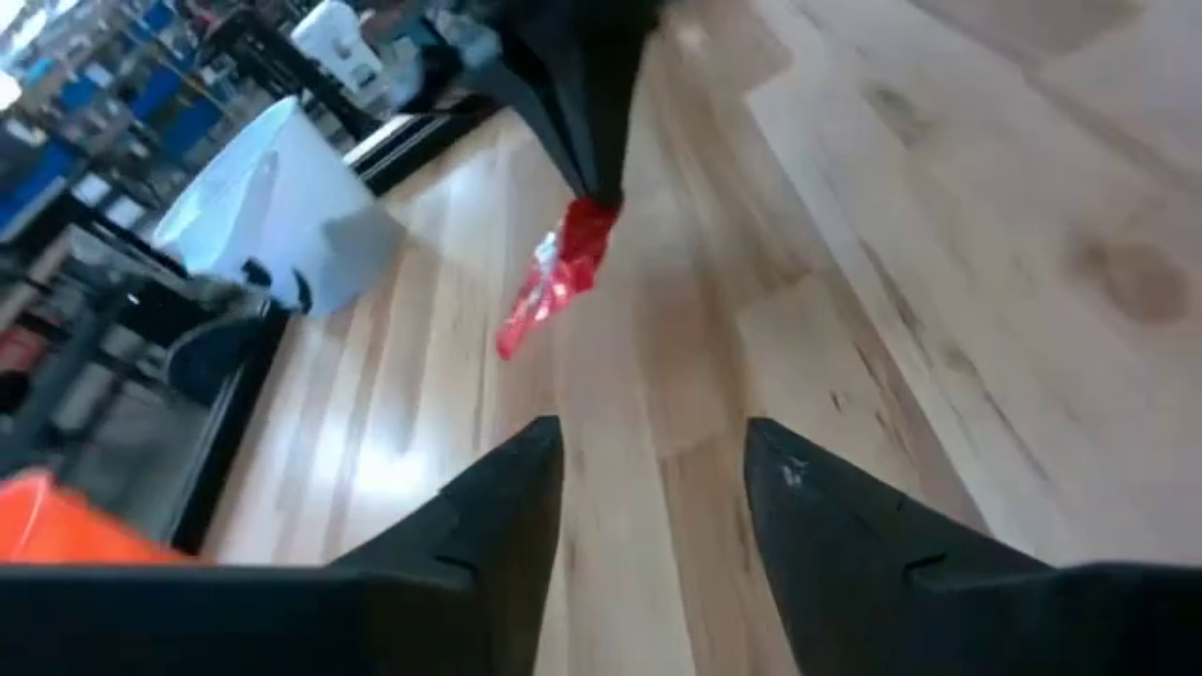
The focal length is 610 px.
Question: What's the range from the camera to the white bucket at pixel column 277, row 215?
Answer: 40.2 centimetres.

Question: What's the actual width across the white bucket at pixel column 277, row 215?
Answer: 15.4 centimetres.

